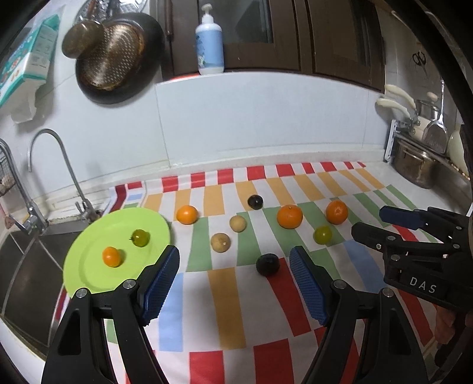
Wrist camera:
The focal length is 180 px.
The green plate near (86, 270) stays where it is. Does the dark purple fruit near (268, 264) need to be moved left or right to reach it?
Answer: left
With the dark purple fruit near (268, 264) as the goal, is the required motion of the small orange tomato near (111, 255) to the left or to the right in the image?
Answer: right
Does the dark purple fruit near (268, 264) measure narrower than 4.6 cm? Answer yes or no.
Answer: yes
